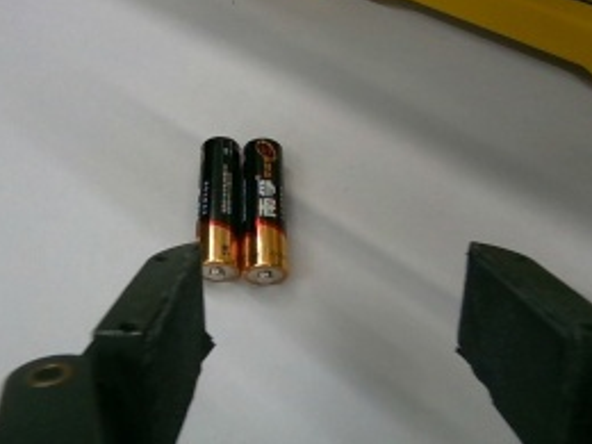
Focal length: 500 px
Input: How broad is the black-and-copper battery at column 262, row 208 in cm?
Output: 1.2
